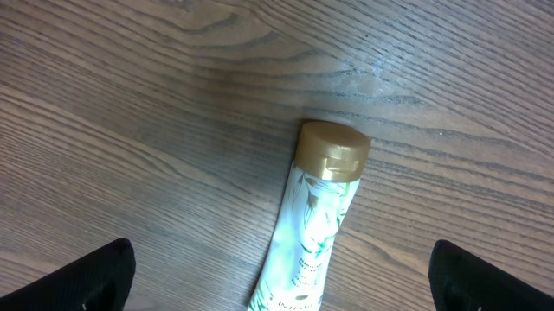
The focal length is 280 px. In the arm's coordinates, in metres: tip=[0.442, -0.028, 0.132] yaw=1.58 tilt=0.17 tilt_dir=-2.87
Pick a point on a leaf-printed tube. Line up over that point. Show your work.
Leaf-printed tube: at (333, 146)
Going straight down, the gripper lands at: (284, 150)
Gap right in the image ≈ 0.030 m
Gap up in the image ≈ 0.017 m
Image right, in the arm's axes = (cos(yaw), sin(yaw)) = (cos(1.58), sin(1.58)) = (-0.009, 1.000)
Image up, in the arm's axes = (-sin(yaw), cos(yaw)) = (-1.000, -0.009)
Move = gap right * image right + gap up * image up = 0.030 * (-0.009, 1.000) + 0.017 * (-1.000, -0.009) = (-0.017, 0.030) m
Goal = tip + move = (0.442, -0.028) + (-0.017, 0.030) = (0.425, 0.002) m
Length of the move = sqrt((-0.017)^2 + 0.030^2) = 0.034 m
Lined up before moving (within 0.02 m)? 0.034 >= 0.02, so no
